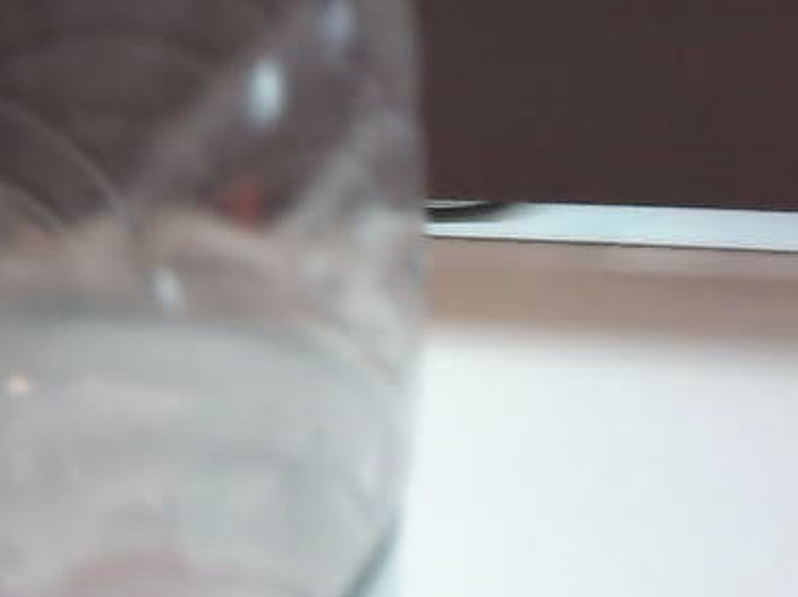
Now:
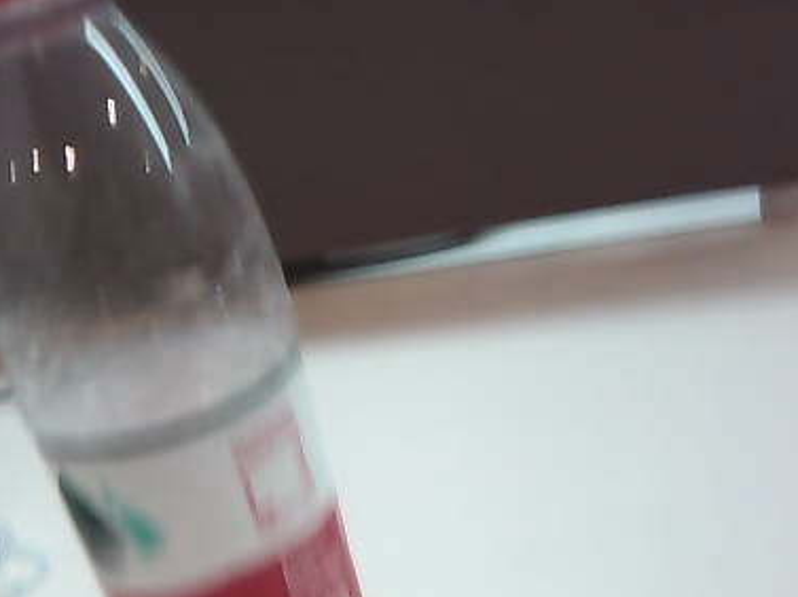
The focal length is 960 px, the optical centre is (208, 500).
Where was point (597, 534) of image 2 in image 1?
out of view
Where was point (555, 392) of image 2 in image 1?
[625, 465]
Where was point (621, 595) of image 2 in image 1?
out of view
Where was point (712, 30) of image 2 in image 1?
out of view
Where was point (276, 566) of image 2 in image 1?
out of view
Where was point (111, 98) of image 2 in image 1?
out of view
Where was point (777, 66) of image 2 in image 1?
out of view
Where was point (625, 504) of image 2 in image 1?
out of view
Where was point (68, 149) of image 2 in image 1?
out of view
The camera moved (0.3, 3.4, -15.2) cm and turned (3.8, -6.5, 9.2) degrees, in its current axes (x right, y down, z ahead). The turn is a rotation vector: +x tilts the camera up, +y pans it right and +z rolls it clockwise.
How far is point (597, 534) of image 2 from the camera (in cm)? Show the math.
In image 1: out of view, so can't triangulate
Depth by eye ≈ 33.5 cm
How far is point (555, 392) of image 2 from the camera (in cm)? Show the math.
In image 1: (625, 465)
Lens distortion: small
With the camera's turn undone = (625, 465) rotated by (-3.8, 6.5, -9.2) degrees = (753, 449)
Shift in x = 753 - 555 = 198 px
Pixels from centre = 753 - 208 = 545 px
Depth = (focal length * move right - pixels from centre * move ahead) / shift = (960 * 0.3 - 545 * (-15.2)) / 198 = (288 - (-8284)) / 198 = 8572 / 198 = 43.3 cm
